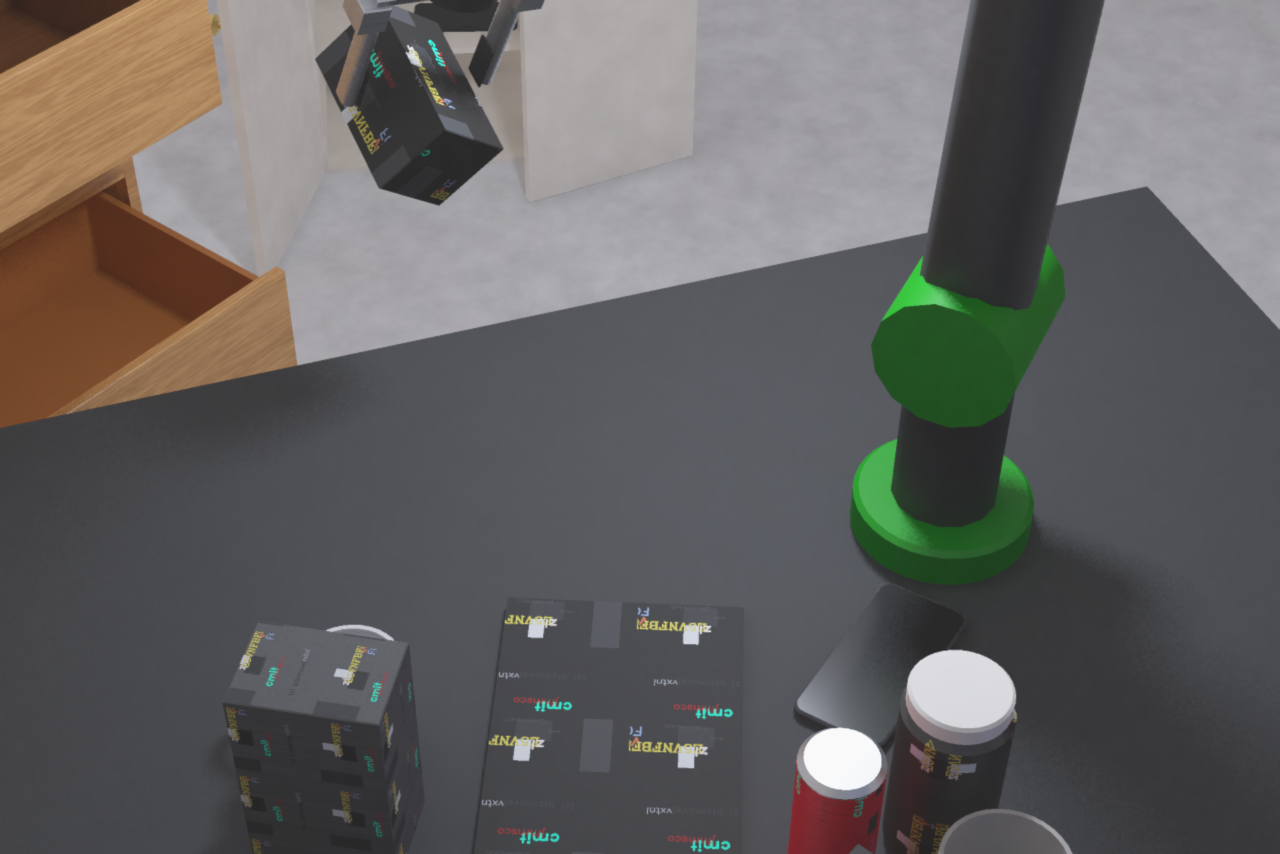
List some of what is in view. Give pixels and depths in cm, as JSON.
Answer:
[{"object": "box", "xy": [414, 110], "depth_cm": 144.7}]

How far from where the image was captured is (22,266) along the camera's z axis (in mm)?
2147

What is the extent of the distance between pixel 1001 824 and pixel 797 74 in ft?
6.918

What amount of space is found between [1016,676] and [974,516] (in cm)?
12.5

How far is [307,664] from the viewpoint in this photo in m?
1.198

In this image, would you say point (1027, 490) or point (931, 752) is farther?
point (1027, 490)

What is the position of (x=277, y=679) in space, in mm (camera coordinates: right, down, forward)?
(-214, 149, 1189)

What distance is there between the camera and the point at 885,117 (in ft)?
10.097

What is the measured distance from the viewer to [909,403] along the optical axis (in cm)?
137.8

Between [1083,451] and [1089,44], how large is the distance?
1.486ft

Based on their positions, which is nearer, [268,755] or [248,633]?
[268,755]

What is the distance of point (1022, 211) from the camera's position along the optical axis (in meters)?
1.272

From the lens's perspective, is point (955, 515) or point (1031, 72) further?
point (955, 515)

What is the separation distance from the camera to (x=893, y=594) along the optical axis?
144.7cm

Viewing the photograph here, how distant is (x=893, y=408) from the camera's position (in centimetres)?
161.0

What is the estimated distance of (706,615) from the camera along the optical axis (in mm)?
1429

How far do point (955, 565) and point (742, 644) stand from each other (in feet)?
0.551

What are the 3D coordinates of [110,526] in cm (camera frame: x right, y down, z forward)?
(-39.5, 7.4, 150.3)
